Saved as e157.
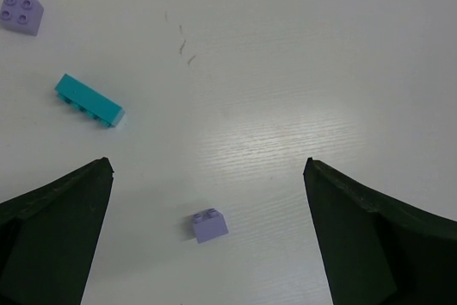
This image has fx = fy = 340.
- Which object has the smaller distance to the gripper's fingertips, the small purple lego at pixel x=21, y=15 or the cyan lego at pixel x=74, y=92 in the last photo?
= cyan lego
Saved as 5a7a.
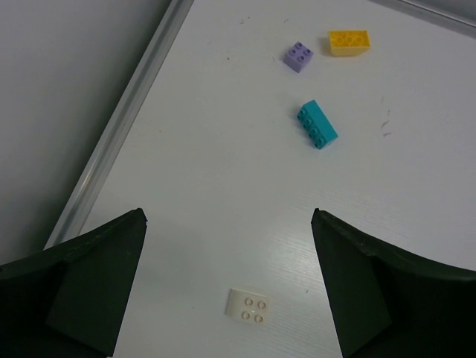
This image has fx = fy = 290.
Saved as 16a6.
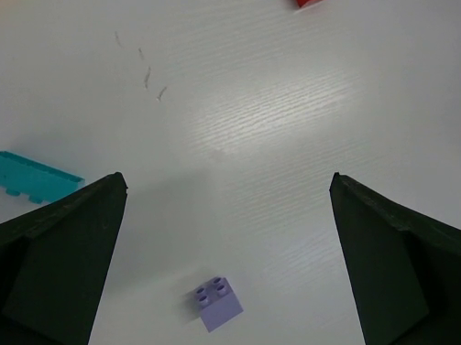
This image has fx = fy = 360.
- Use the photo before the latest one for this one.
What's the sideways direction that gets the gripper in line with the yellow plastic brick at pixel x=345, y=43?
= right
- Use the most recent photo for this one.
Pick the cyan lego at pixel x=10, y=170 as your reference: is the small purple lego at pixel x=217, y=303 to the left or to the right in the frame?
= right
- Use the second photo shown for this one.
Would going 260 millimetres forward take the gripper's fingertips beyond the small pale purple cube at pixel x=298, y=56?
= No.
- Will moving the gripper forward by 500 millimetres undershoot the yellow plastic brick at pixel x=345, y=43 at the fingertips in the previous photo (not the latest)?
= No.
